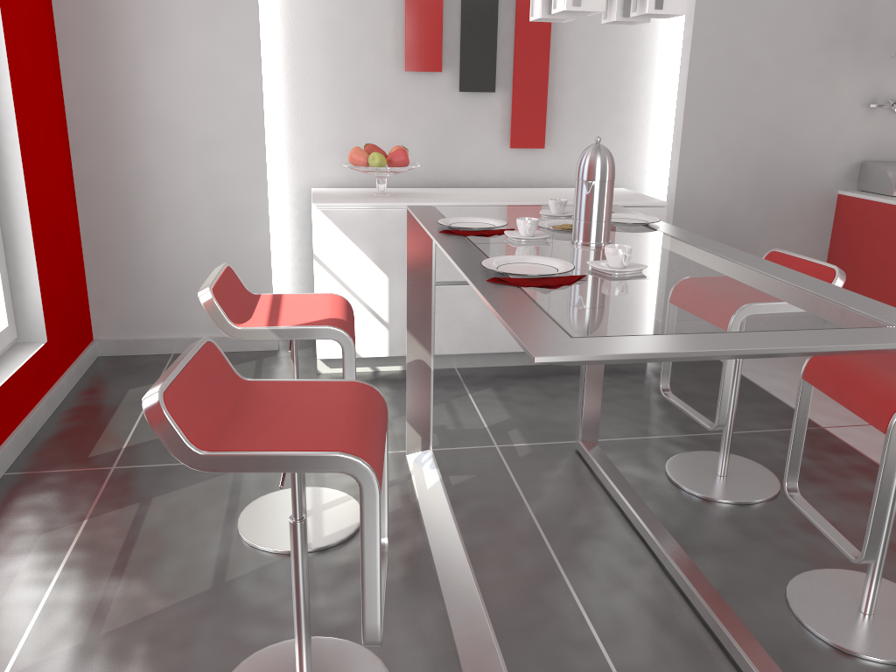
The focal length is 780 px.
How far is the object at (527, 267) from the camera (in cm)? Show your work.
Opposite edges: (483, 265), (574, 265)
Real size ≈ 21.0 cm
Size in the image = 574 - 483 = 91 px
Distance from the camera = focal length × real size / size in the image = 780 × 21.0 / 91 = 180.0 cm
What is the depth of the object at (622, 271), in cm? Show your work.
Opposite edges: (587, 263), (646, 267)
Real size ≈ 14.0 cm
Size in the image = √((646 - 587)² + (267 - 263)²) = 59 px
Distance from the camera = focal length × real size / size in the image = 780 × 14.0 / 59 = 185.1 cm
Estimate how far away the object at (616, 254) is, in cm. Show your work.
Opposite edges: (604, 252), (631, 252)
Real size ≈ 6.4 cm
Size in the image = 631 - 604 = 27 px
Distance from the camera = focal length × real size / size in the image = 780 × 6.4 / 27 = 184.9 cm
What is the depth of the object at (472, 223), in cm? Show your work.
Opposite edges: (438, 222), (506, 222)
Real size ≈ 21.0 cm
Size in the image = 506 - 438 = 68 px
Distance from the camera = focal length × real size / size in the image = 780 × 21.0 / 68 = 240.9 cm
